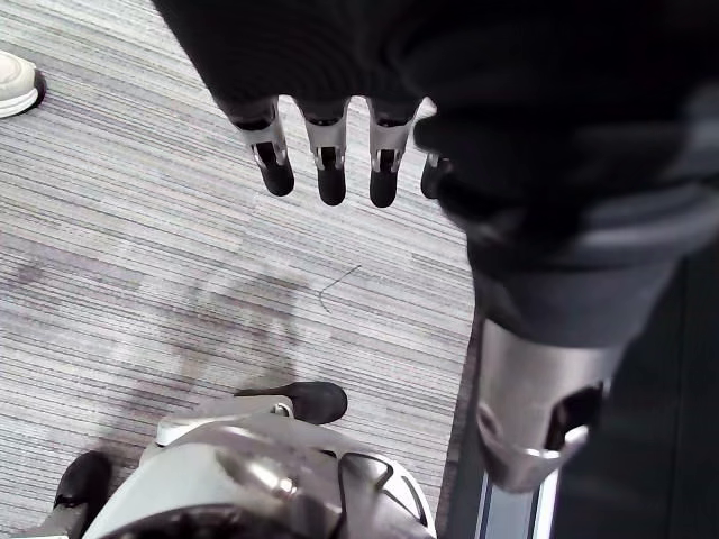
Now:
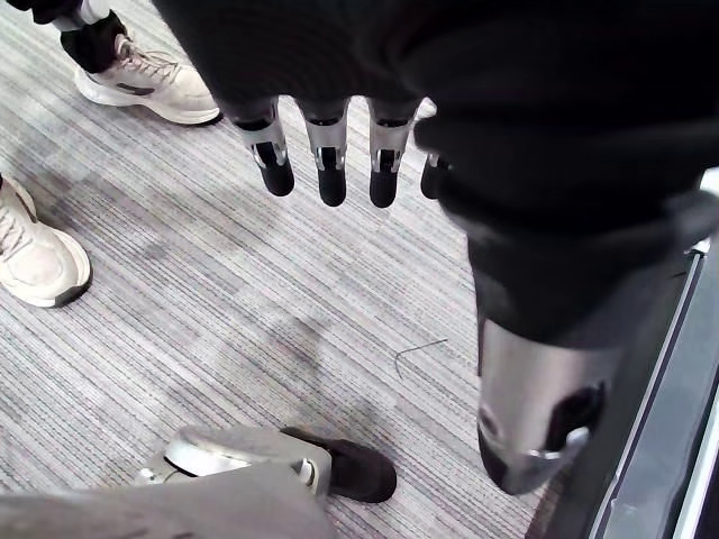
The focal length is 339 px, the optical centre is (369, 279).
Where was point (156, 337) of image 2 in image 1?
[73, 358]
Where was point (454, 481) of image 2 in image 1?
[393, 376]
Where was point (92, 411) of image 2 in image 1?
[42, 444]
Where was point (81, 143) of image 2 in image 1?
out of view
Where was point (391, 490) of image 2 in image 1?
[344, 407]
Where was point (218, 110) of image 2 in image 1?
[31, 91]
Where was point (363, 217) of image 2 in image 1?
[244, 170]
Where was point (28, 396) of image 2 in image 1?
out of view
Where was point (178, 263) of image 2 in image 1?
[61, 277]
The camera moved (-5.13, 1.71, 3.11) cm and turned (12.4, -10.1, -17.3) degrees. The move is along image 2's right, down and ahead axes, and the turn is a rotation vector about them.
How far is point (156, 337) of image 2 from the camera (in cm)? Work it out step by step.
Match in image 1: (73, 358)
Lens distortion: small
Corrected for the turn = (73, 358) rotated by (-12.4, 10.1, 17.3) degrees = (136, 345)
Shift in x = 136 - 156 = -20 px
Pixels from centre = 136 - 369 = -233 px
Depth = (focal length * move right - pixels from centre * move ahead) / shift = (339 * (-5.13) - (-233) * 3.11) / (-20) = (-1739.07 - (-724.63)) / (-20) = -1014.44 / (-20) = 50.7 cm
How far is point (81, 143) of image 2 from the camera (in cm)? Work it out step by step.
Match in image 1: out of view, so can't triangulate
Depth ~ 59.1 cm
